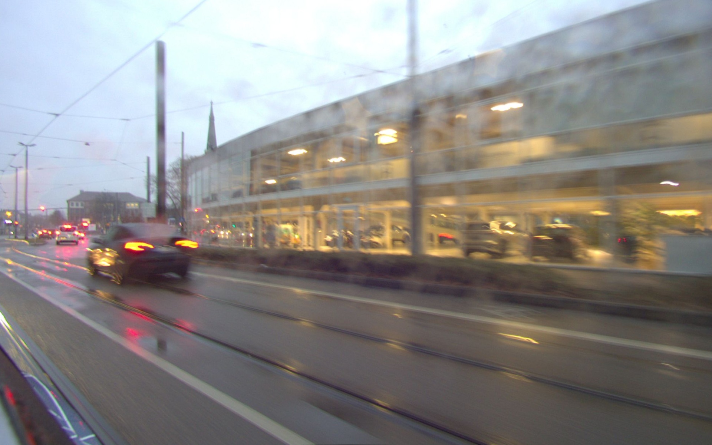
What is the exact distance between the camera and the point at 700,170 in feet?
32.1

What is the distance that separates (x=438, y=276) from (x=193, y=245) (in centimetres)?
617

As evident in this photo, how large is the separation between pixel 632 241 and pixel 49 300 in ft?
46.9

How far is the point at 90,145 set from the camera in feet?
120

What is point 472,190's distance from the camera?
14014mm

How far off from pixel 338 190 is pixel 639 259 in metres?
11.3

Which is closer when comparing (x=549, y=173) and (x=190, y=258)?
(x=190, y=258)

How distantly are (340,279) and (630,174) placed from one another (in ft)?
28.4

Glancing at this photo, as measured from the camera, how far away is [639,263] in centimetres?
988

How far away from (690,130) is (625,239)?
9.91ft

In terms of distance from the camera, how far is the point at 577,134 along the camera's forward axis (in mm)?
10848

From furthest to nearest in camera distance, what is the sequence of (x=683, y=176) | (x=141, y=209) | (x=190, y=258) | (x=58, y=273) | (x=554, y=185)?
1. (x=141, y=209)
2. (x=58, y=273)
3. (x=554, y=185)
4. (x=683, y=176)
5. (x=190, y=258)

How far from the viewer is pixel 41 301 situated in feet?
25.4

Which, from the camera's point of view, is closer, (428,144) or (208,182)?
(428,144)

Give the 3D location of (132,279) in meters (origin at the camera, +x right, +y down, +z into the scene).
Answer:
(-5.19, 1.35, 8.82)

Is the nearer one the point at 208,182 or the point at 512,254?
the point at 512,254

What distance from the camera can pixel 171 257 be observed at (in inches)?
359

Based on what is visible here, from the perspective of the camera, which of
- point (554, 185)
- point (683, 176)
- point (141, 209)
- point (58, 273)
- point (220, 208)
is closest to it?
point (683, 176)

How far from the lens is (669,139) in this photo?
946cm

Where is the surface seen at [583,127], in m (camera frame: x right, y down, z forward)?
(6.86, -2.68, 10.88)

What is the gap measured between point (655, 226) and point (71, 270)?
19689mm

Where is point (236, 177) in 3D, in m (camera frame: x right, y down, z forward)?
(-9.45, -3.55, 30.78)

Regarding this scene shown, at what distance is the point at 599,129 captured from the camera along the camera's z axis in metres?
10.4
